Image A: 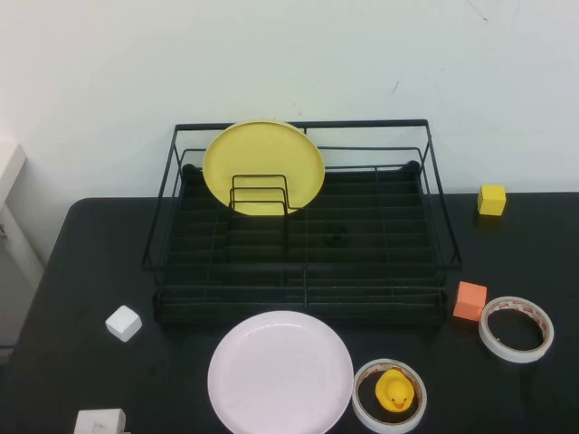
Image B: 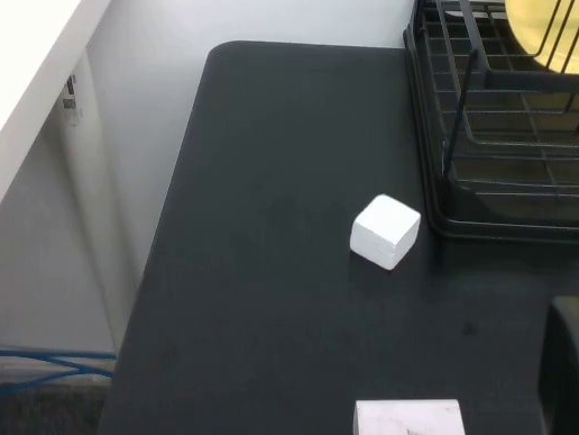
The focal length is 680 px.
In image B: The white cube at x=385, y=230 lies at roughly 45.5 cm from the camera.
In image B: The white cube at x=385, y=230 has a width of 4.5 cm.
